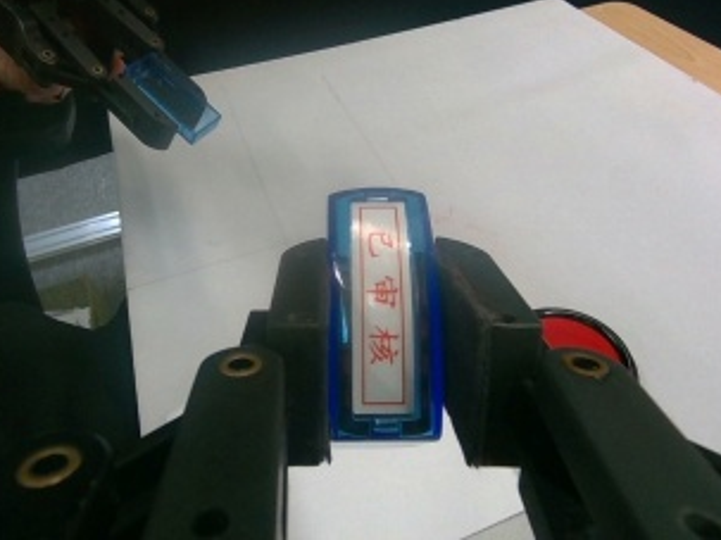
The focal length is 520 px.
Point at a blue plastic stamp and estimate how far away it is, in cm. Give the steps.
Position in the image: (386, 398)
Endpoints: (385, 189), (385, 438)
Size in pixels = 438 - 189 = 249 px
Physical size ≈ 4.4 cm
Distance from the camera = focal length × physical size / size in pixels = 520 × 4.4 / 249 = 9.2 cm
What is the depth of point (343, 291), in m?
0.090
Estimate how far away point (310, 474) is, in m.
0.246
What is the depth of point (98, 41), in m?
0.292
